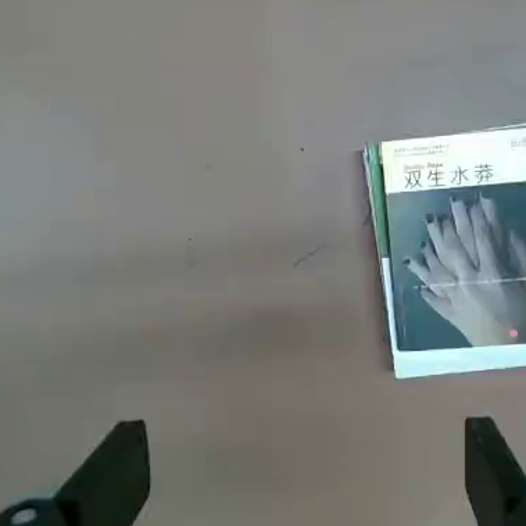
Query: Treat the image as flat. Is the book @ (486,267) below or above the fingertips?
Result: above
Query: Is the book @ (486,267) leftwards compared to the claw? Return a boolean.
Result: false
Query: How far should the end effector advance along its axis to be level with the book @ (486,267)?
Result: 0.371 metres
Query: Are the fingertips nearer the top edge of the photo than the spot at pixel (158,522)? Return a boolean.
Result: true
